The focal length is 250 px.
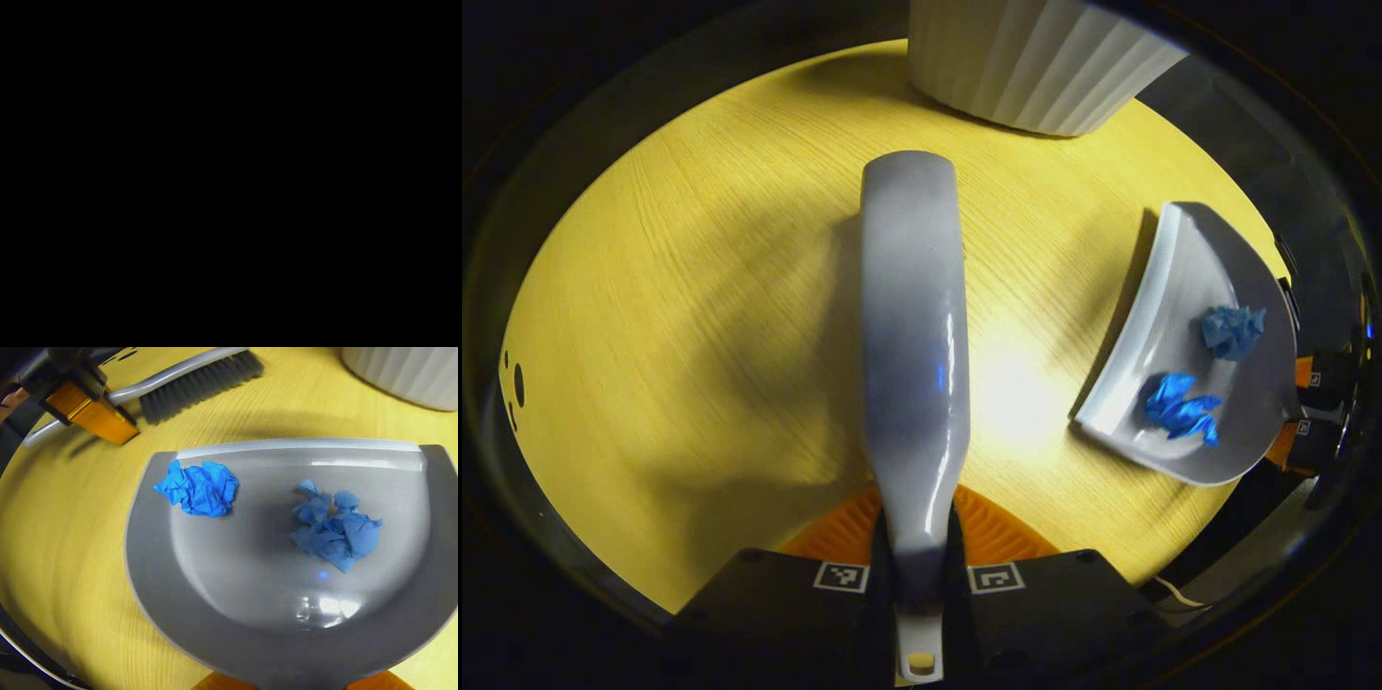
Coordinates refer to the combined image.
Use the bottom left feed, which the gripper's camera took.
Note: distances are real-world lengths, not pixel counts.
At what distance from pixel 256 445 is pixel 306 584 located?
0.12 meters

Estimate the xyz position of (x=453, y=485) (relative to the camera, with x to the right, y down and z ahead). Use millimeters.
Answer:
(144, -31, 105)

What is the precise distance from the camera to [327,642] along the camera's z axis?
0.11m

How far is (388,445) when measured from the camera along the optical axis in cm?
13.7

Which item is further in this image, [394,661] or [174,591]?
[174,591]

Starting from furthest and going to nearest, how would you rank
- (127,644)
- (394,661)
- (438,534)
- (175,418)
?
1. (175,418)
2. (127,644)
3. (438,534)
4. (394,661)

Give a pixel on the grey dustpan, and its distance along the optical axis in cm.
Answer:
(296, 617), 13.6 cm

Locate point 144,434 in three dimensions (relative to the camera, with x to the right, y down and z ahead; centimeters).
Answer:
(-9.9, -10.5, 24.1)

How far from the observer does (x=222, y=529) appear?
0.17 meters

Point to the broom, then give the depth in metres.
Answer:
[200,379], 0.212 metres

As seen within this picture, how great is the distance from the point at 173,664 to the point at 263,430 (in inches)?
9.16

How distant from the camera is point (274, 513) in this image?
0.533 feet

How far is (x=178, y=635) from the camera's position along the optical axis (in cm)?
11.7

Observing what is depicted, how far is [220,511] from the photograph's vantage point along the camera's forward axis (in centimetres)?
16.9

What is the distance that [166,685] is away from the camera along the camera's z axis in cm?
14.9

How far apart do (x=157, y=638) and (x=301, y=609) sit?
117mm

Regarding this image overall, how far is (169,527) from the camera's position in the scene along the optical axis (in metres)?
0.18

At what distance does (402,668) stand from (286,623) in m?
0.10

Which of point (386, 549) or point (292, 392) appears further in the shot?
point (292, 392)
